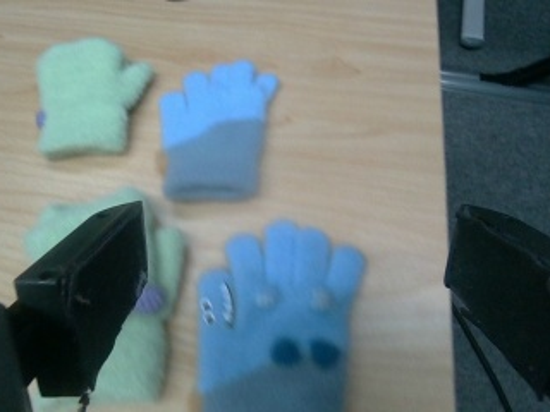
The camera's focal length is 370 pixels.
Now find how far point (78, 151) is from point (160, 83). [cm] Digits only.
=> 8.8
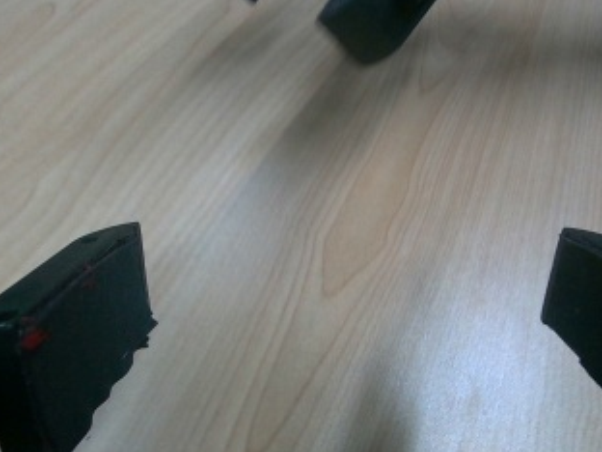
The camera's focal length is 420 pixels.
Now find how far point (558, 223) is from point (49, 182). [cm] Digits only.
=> 21.8
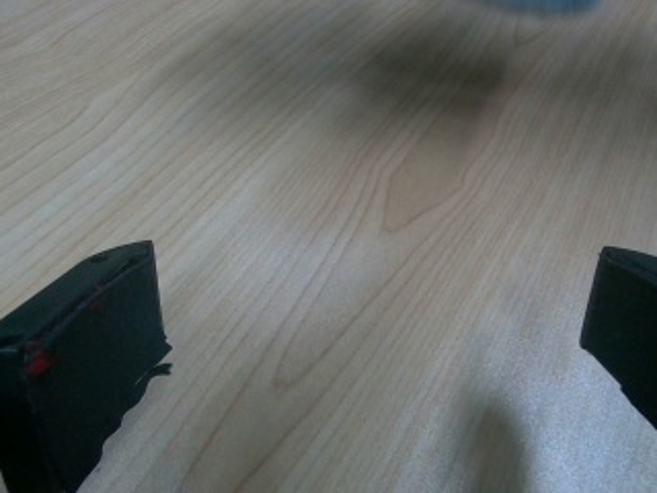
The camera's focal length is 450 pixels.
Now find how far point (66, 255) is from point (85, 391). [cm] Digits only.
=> 8.3
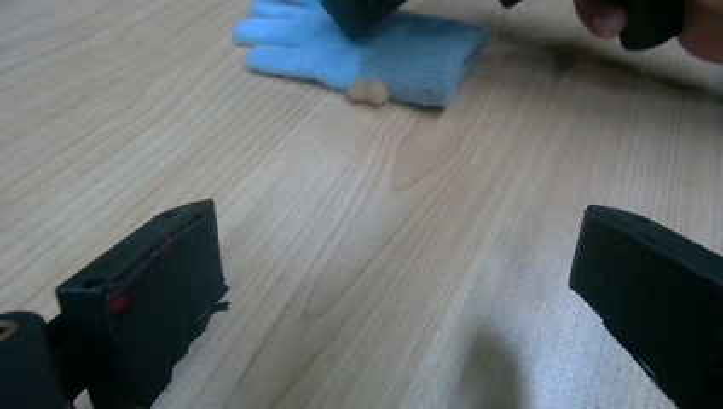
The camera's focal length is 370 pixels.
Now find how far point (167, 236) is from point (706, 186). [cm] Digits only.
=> 19.3
